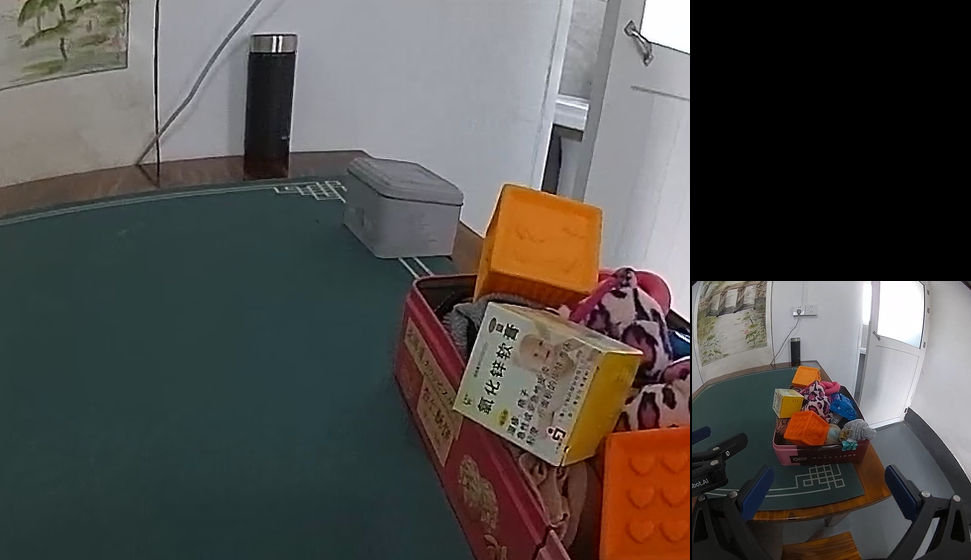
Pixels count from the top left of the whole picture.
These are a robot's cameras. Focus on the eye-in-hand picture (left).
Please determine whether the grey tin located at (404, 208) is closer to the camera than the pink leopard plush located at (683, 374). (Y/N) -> N
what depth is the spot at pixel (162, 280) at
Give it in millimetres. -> 495
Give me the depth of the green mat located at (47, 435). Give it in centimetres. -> 30.9
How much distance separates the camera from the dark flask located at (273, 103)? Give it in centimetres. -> 85.9
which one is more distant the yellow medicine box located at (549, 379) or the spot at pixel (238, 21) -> spot at pixel (238, 21)
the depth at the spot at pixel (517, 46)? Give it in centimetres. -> 97.5
